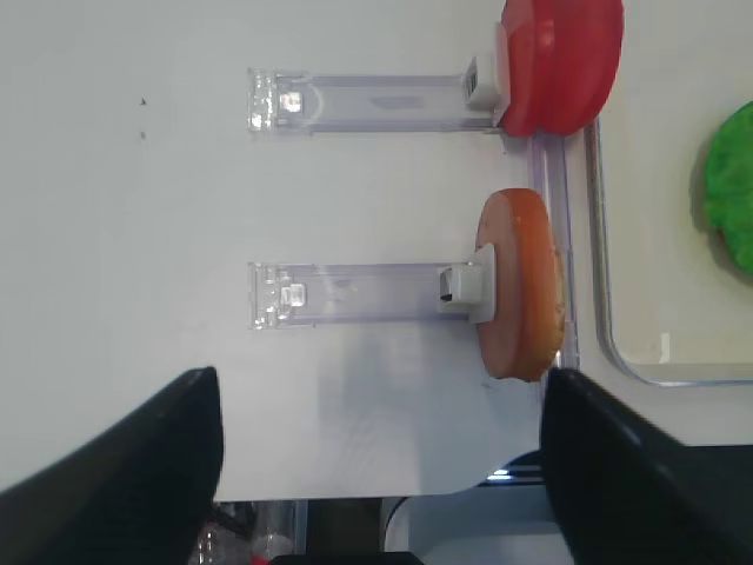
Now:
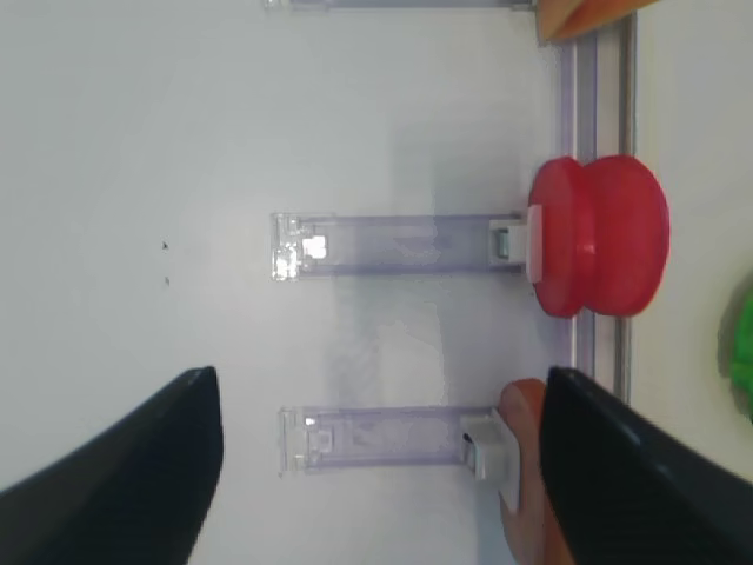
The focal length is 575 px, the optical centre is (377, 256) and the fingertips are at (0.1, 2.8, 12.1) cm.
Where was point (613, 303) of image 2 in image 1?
[575, 101]
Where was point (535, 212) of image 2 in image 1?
[501, 32]
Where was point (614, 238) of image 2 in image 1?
[573, 33]
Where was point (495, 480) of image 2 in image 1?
[472, 304]
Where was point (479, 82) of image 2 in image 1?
out of view
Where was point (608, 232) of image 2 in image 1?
[567, 29]
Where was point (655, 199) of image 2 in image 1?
out of view
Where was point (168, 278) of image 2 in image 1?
[143, 132]
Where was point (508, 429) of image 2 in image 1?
[485, 245]
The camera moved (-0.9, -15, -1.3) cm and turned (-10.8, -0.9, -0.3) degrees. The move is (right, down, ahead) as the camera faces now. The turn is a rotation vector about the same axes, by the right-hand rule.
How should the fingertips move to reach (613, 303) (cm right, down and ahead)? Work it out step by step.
Same point in image 1: (575, 101)
Lens distortion: small
With the camera's turn undone = (575, 101) rotated by (10.8, 0.9, 0.3) degrees = (601, -23)
Disparity in y = -23 - 303 = -326 px
Pixels from centre = -23 - 256 = -279 px
Depth = (focal length × move down - pixels from centre × move ahead) / disparity = (575 × (-15) - (-279) × (-1.3)) / (-326) = (-8625 - 362.7) / (-326) = -8987.7 / (-326) = 27.6 cm
Right of the camera = (x - centre x) × depth / focal length = (613 - 377) × 27.6 / 575 = 11.3 cm
Down from the camera = (y - centre y) × depth / focal length = (303 - 256) × 27.6 / 575 = 2.3 cm
Offset = (right, down, depth) - fingertips = (11.3, 2.3, 27.6) - (0.1, 2.8, 12.1) = (11.2, -0.5, 15.5) cm
Between the fingers? no
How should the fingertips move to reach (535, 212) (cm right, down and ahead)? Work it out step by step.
Same point in image 1: (501, 32)
Lens distortion: small
With the camera's turn undone = (501, 32) rotated by (10.8, 0.9, 0.3) degrees = (525, -105)
Disparity in y = -105 - 212 = -317 px
Pixels from centre = -105 - 256 = -361 px
Depth = (focal length × move down - pixels from centre × move ahead) / disparity = (575 × (-15) - (-361) × (-1.3)) / (-317) = (-8625 - 469.3) / (-317) = -9094.3 / (-317) = 28.7 cm
Right of the camera = (x - centre x) × depth / focal length = (535 - 377) × 28.7 / 575 = 7.9 cm
Down from the camera = (y - centre y) × depth / focal length = (212 - 256) × 28.7 / 575 = -2.2 cm
Offset = (right, down, depth) - fingertips = (7.9, -2.2, 28.7) - (0.1, 2.8, 12.1) = (7.8, -5.0, 16.6) cm
Between the fingers? no
